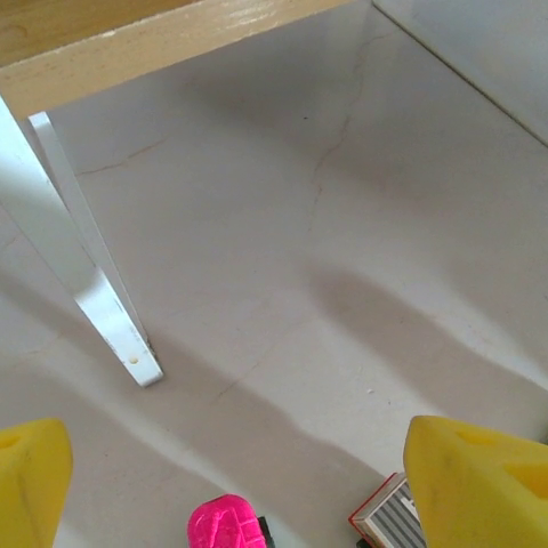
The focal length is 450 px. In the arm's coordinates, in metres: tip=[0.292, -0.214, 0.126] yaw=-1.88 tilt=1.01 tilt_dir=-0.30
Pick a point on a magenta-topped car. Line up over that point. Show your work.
Magenta-topped car: at (226, 526)
Going straight down, the gripper lands at: (239, 490)
Gap right in the image: about -0.005 m
Gap up in the image: about -0.012 m
Image right, in the arm's axes = (cos(yaw), sin(yaw)) = (cos(-1.88), sin(-1.88)) = (-0.304, -0.953)
Image up, in the arm's axes = (-sin(yaw), cos(yaw)) = (0.953, -0.304)
Move = gap right * image right + gap up * image up = -0.005 * (-0.304, -0.953) + (-0.012) * (0.953, -0.304) = (-0.010, 0.008) m
Target = tip + move = (0.292, -0.214) + (-0.010, 0.008) = (0.282, -0.206) m
Distance to move = sqrt((-0.010)^2 + 0.008^2) = 0.013 m
Lined up before the move (within 0.02 m)? 0.013 < 0.02, so yes
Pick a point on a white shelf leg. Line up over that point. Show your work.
White shelf leg: at (109, 308)
Going straight down, the gripper lands at: (239, 490)
Gap right in the image: about -0.042 m
Gap up in the image: about 0.049 m
Image right, in the arm's axes = (cos(yaw), sin(yaw)) = (cos(-1.88), sin(-1.88)) = (-0.304, -0.953)
Image up, in the arm's axes = (-sin(yaw), cos(yaw)) = (0.953, -0.304)
Move = gap right * image right + gap up * image up = -0.042 * (-0.304, -0.953) + 0.049 * (0.953, -0.304) = (0.059, 0.025) m
Target = tip + move = (0.292, -0.214) + (0.059, 0.025) = (0.351, -0.189) m
Distance to move = sqrt(0.059^2 + 0.025^2) = 0.064 m
Lined up before the move (within 0.02 m)? 0.064 >= 0.02, so no
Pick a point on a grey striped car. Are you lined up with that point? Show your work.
Grey striped car: at (388, 521)
Going straight down, the gripper lands at: (239, 490)
Gap right in the image: about 0.050 m
Gap up in the image: about -0.011 m
Image right, in the arm's axes = (cos(yaw), sin(yaw)) = (cos(-1.88), sin(-1.88)) = (-0.304, -0.953)
Image up, in the arm's axes = (-sin(yaw), cos(yaw)) = (0.953, -0.304)
Move = gap right * image right + gap up * image up = 0.050 * (-0.304, -0.953) + (-0.011) * (0.953, -0.304) = (-0.026, -0.044) m
Target = tip + move = (0.292, -0.214) + (-0.026, -0.044) = (0.266, -0.258) m
Distance to move = sqrt((-0.026)^2 + (-0.044)^2) = 0.051 m
Lined up (within 0.02 m)? 0.051 >= 0.02, so no
